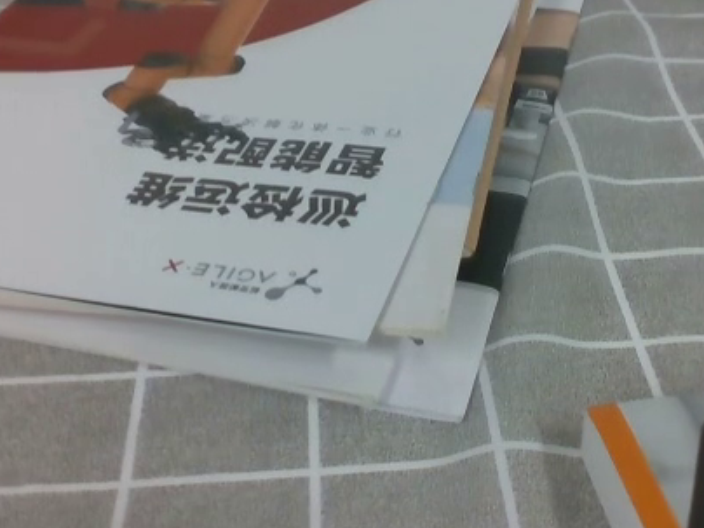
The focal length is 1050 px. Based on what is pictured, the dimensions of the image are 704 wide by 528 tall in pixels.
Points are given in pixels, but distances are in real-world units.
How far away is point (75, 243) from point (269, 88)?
99mm

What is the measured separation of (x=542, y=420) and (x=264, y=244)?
9.8 centimetres

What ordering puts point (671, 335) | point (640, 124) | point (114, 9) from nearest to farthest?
point (671, 335) → point (640, 124) → point (114, 9)

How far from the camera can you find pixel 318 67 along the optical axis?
1.300 feet

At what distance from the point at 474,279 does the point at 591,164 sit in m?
0.08

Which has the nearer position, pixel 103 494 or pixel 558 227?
pixel 103 494

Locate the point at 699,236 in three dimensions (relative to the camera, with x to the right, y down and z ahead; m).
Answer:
(0.112, -0.009, 0.339)

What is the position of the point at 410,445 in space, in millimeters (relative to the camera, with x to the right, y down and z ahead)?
(15, 48, 278)

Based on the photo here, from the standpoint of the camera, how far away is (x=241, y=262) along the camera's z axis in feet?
1.02

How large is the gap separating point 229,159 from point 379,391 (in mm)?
108

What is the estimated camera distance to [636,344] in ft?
0.99

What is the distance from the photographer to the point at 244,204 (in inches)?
13.15

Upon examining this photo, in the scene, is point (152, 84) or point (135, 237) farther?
point (152, 84)

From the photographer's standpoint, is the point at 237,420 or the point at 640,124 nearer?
the point at 237,420

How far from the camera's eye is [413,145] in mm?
352

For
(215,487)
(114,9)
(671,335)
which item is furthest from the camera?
(114,9)

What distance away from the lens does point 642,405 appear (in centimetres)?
26.4

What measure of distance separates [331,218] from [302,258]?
0.02m

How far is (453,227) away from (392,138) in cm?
5.2

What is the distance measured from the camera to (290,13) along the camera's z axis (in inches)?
16.93

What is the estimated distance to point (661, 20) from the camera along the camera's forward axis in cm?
44.3

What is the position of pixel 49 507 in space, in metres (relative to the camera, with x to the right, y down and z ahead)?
(-0.076, 0.061, 0.268)

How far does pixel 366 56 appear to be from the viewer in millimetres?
399
